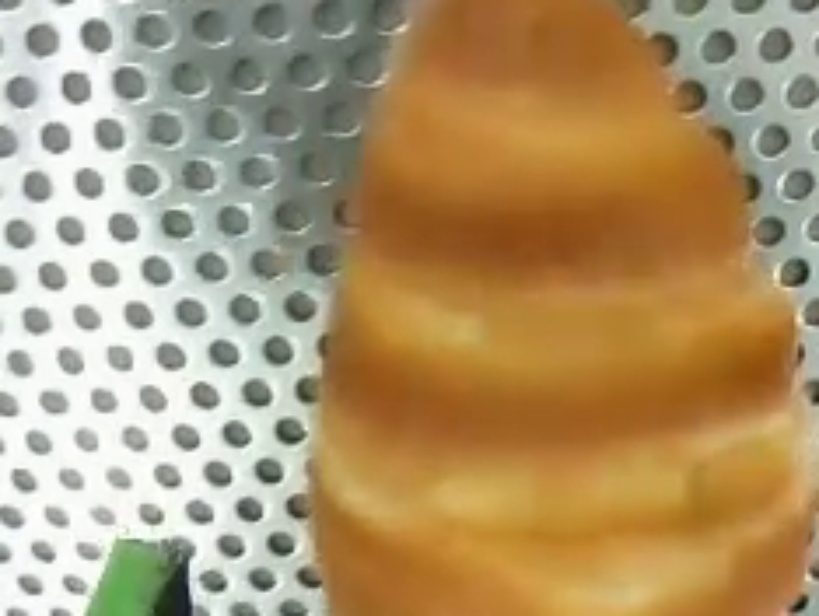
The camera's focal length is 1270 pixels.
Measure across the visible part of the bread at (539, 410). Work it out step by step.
Physical size: about 6.2 cm
Edges: (322, 385), (808, 443)
Size in the image = sqrt((808 - 322)^2 + (443 - 385)^2) = 489 px
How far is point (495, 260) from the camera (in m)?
0.143
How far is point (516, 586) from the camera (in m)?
0.146
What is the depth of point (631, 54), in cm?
14.9
